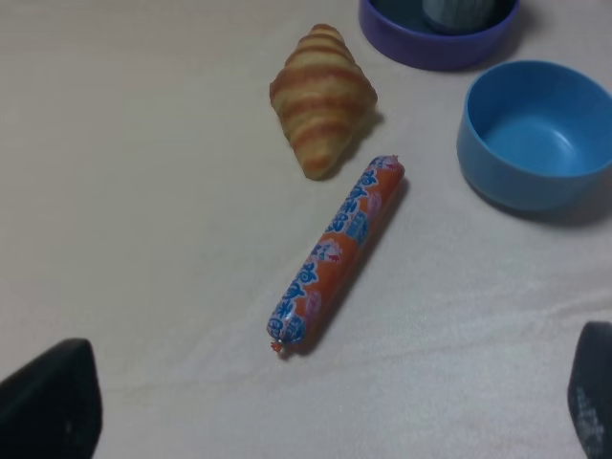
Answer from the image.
Query: sideways move needed to align with the sausage located at (x=335, y=252) (cm)?
Result: 1.4 right
Query: Estimate the distance between the camera and the sausage located at (x=335, y=252). Give it in cm.
Result: 38.3
